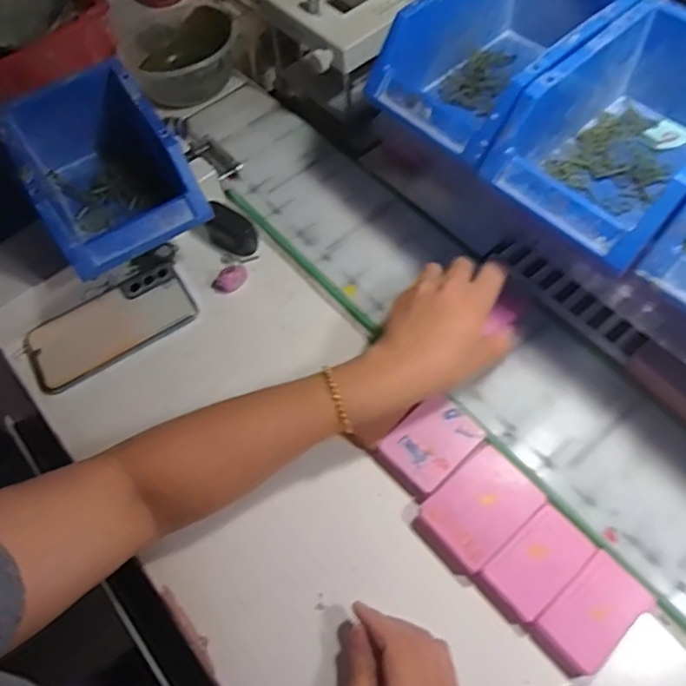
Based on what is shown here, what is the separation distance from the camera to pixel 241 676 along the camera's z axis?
406 mm

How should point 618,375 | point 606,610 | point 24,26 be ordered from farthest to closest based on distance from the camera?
point 24,26 > point 618,375 > point 606,610

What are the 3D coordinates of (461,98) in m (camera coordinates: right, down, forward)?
(0.099, -0.205, 0.500)

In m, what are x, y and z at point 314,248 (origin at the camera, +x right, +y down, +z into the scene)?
(-0.027, -0.089, 0.567)

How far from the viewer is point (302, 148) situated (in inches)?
24.82

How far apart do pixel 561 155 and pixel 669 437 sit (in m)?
0.23

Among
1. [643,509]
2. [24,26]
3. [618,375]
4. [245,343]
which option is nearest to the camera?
[643,509]

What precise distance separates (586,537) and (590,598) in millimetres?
40

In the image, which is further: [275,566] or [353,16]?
[353,16]

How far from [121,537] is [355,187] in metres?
0.39

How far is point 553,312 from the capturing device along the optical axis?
51.2cm

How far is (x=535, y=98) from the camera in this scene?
0.40m

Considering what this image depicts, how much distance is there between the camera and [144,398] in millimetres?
526

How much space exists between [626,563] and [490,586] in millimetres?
95

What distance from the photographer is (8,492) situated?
0.33 metres

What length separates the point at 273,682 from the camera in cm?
40.3

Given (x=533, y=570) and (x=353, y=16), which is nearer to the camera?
(x=533, y=570)

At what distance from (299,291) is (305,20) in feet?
0.83

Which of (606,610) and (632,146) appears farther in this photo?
(632,146)

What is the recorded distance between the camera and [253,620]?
42.2 centimetres

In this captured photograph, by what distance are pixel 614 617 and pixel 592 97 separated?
365mm

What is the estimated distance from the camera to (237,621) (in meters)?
0.42

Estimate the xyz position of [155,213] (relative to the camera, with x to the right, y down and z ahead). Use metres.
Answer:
(-0.156, -0.108, 0.497)
